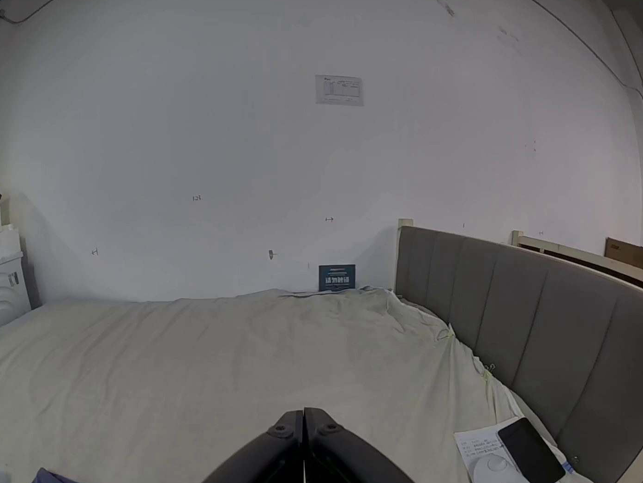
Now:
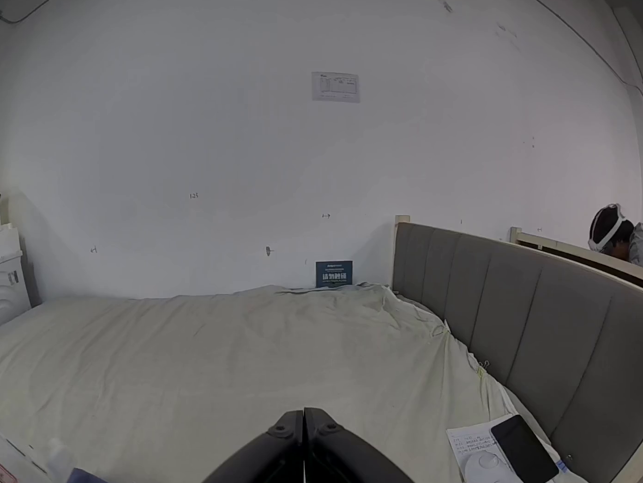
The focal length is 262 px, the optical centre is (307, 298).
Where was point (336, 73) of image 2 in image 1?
[339, 76]
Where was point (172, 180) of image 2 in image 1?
[175, 183]
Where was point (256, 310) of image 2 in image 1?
[260, 314]
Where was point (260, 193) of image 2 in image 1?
[263, 196]
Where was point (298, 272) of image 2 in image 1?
[301, 276]
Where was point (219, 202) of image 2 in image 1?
[221, 205]
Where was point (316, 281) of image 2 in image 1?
[319, 285]
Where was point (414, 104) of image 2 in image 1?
[417, 108]
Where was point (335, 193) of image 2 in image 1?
[338, 197]
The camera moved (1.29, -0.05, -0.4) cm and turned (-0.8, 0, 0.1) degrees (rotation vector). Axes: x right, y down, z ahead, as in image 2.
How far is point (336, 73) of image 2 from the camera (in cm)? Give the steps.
In image 1: (339, 76)
Lens distortion: too large to triangulate
Depth by eye ≈ 93.9 cm
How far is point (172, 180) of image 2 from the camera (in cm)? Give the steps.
In image 1: (175, 183)
Lens distortion: too large to triangulate
Depth by eye ≈ 105.3 cm
